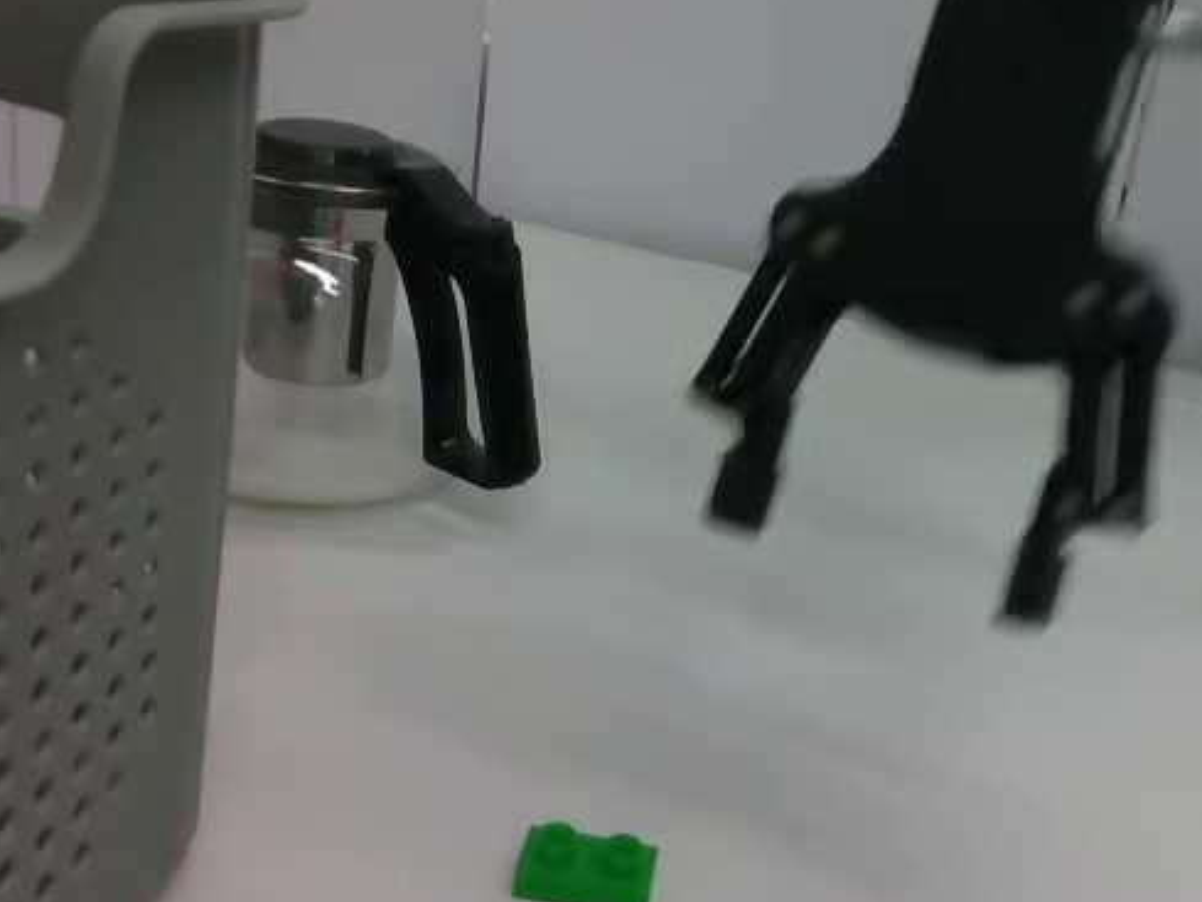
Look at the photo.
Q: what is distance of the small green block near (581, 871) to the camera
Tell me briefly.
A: About 34.7 cm from the camera.
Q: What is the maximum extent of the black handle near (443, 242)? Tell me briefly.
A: 11.1 cm, roughly.
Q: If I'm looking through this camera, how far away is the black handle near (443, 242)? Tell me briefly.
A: Maybe 47.9 cm.
